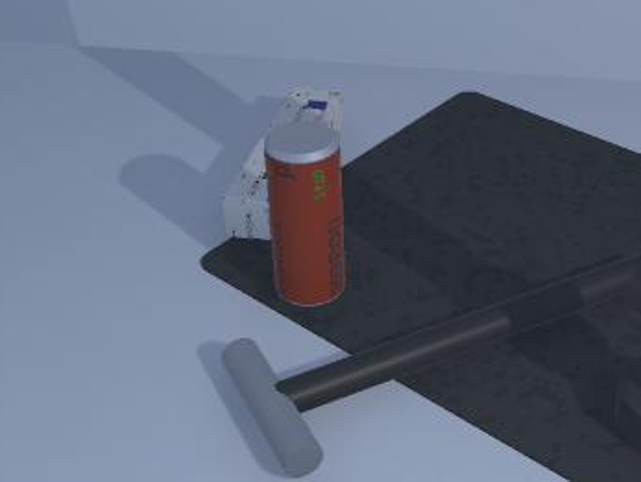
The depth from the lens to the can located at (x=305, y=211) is 77 cm.
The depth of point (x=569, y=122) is 103 cm.
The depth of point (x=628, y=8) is 123 cm.
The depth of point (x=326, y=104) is 99 cm.
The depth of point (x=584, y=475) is 68 cm.
